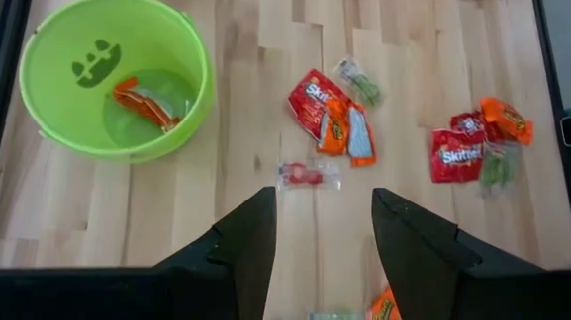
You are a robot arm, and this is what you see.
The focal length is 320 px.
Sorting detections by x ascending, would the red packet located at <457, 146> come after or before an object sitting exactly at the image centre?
after
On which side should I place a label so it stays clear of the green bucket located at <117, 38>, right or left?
right
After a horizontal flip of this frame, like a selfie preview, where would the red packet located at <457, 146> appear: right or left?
left
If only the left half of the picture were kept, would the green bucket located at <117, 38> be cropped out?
no
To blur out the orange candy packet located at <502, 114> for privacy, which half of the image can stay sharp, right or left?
left
